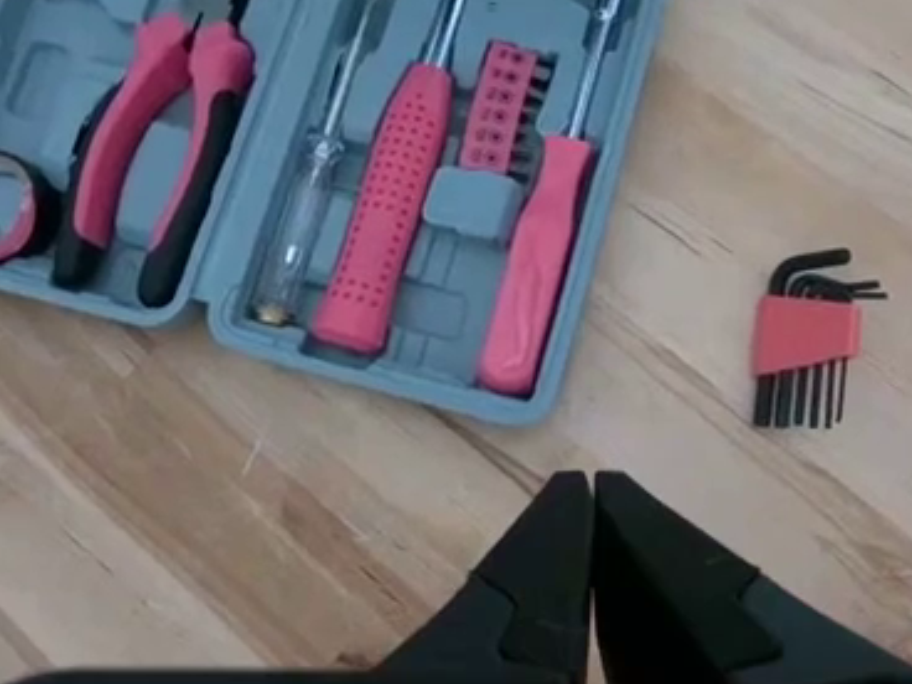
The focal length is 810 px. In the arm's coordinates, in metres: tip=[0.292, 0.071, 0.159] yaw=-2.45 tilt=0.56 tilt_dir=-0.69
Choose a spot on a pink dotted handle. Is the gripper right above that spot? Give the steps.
Pink dotted handle: pixel (360, 306)
Spot straight below the gripper: (604, 511)
Error right in the picture ~ -0.079 m
Error up in the picture ~ 0.067 m
Picture right, in the arm's axes = (cos(yaw), sin(yaw)) = (cos(-2.45), sin(-2.45)) = (-0.770, -0.638)
Picture up, in the arm's axes = (-sin(yaw), cos(yaw)) = (0.638, -0.770)
Move = error right * picture right + error up * picture up = -0.079 * (-0.770, -0.638) + 0.067 * (0.638, -0.770) = (0.104, -0.001) m
Target = tip + move = (0.292, 0.071) + (0.104, -0.001) = (0.396, 0.070) m
Distance to move = sqrt(0.104**2 + (-0.001)**2) = 0.104 m
Lined up (within 0.02 m)? 0.104 >= 0.02, so no
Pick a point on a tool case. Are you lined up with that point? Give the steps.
Tool case: pixel (40, 13)
Spot straight below the gripper: (604, 511)
Error right in the picture ~ -0.218 m
Error up in the picture ~ 0.195 m
Picture right, in the arm's axes = (cos(yaw), sin(yaw)) = (cos(-2.45), sin(-2.45)) = (-0.770, -0.638)
Picture up, in the arm's axes = (-sin(yaw), cos(yaw)) = (0.638, -0.770)
Move = error right * picture right + error up * picture up = -0.218 * (-0.770, -0.638) + 0.195 * (0.638, -0.770) = (0.292, -0.011) m
Target = tip + move = (0.292, 0.071) + (0.292, -0.011) = (0.584, 0.060) m
Distance to move = sqrt(0.292**2 + (-0.011)**2) = 0.292 m
Lined up (within 0.02 m)? 0.292 >= 0.02, so no
